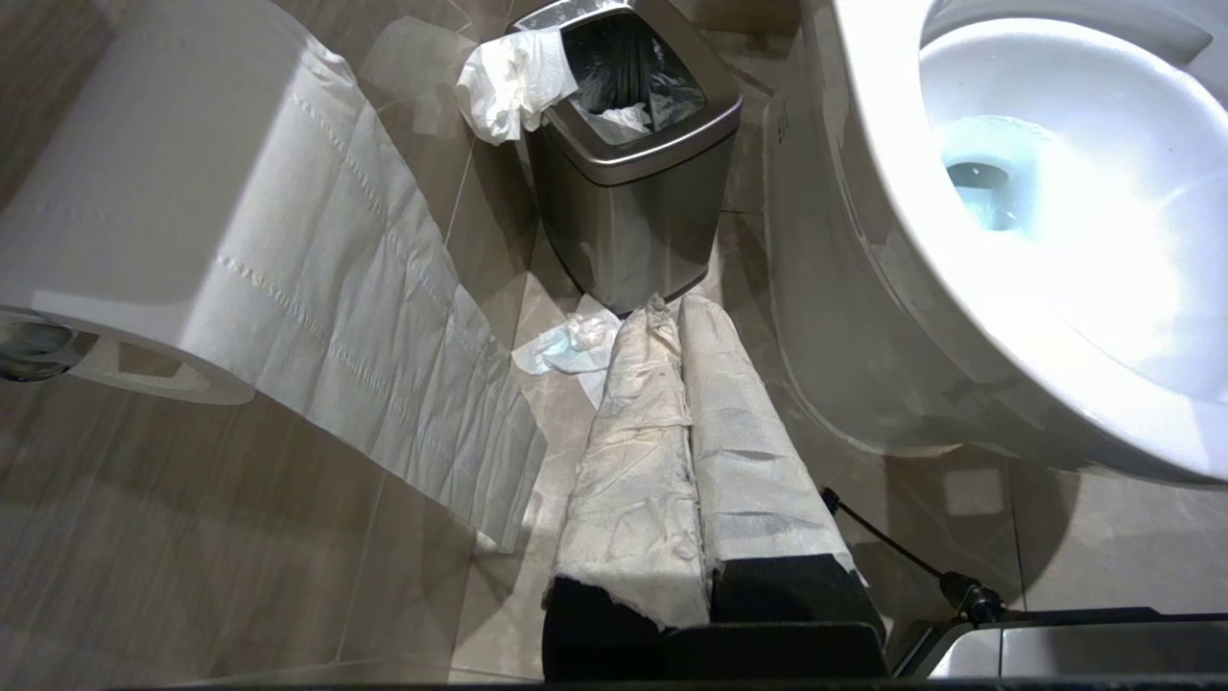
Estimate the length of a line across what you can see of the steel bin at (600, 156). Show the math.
True size ≈ 21.3 cm
Edges: (529, 166), (732, 140)
Size in pixels = √((732 − 529)² + (166 − 140)²) = 205 px
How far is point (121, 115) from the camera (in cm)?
15.3
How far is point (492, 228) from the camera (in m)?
0.697
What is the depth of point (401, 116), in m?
0.457
